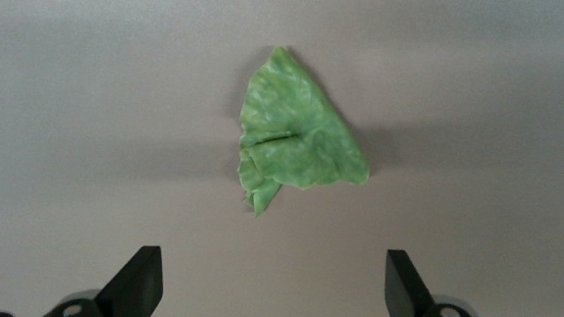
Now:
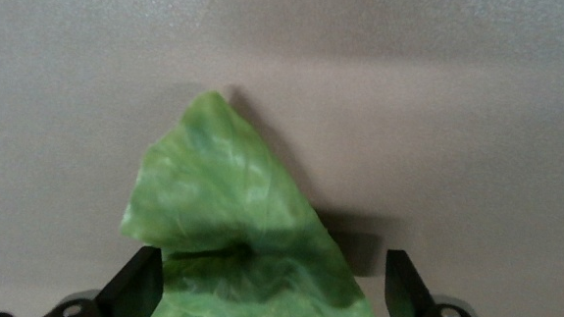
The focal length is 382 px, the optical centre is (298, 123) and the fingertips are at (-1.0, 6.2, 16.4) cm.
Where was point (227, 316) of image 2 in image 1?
[288, 170]
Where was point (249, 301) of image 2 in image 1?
[301, 159]
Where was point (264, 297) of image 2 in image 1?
[308, 156]
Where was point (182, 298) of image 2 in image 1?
[264, 163]
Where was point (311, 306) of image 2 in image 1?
[333, 163]
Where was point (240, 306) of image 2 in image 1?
[296, 162]
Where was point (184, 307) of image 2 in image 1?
[264, 173]
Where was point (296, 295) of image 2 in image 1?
[325, 156]
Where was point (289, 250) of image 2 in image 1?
[321, 126]
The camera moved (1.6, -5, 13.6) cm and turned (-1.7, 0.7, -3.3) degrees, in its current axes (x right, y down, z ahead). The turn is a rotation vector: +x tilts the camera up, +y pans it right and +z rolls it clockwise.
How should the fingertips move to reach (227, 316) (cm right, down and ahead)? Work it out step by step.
In image 1: (288, 170)
Lens distortion: small
Corrected for the turn = (288, 170) rotated by (1.7, -0.7, 3.3) degrees = (281, 158)
Parallax in y = 158 − 316 = -158 px
Pixels from centre = 158 − 123 = 35 px
Depth = (focal length × move down − pixels from centre × move ahead) / parallax = (382 × (-5) − 35 × 13.6) / (-158) = (-1910 − 476) / (-158) = -2386 / (-158) = 15.1 cm
Right of the camera = (x − centre x) × depth / focal length = (227 − 298) × 15.1 / 382 = -2.8 cm
Down from the camera = (y − centre y) × depth / focal length = (316 − 123) × 15.1 / 382 = 7.6 cm
Offset = (right, down, depth) − fingertips = (-2.8, 7.6, 15.1) − (-1.0, 6.2, 16.4) = (-1.8, 1.4, -1.3) cm
Between the fingers? maybe
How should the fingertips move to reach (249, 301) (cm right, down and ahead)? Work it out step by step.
In image 1: (301, 159)
Lens distortion: small
Corrected for the turn = (301, 159) rotated by (1.7, -0.7, 3.3) degrees = (295, 148)
Parallax in y = 148 − 301 = -153 px
Pixels from centre = 148 − 123 = 25 px
Depth = (focal length × move down − pixels from centre × move ahead) / parallax = (382 × (-5) − 25 × 13.6) / (-153) = (-1910 − 340) / (-153) = -2250 / (-153) = 14.7 cm
Right of the camera = (x − centre x) × depth / focal length = (249 − 298) × 14.7 / 382 = -1.9 cm
Down from the camera = (y − centre y) × depth / focal length = (301 − 123) × 14.7 / 382 = 6.8 cm
Offset = (right, down, depth) − fingertips = (-1.9, 6.8, 14.7) − (-1.0, 6.2, 16.4) = (-0.9, 0.6, -1.7) cm
Between the fingers? yes
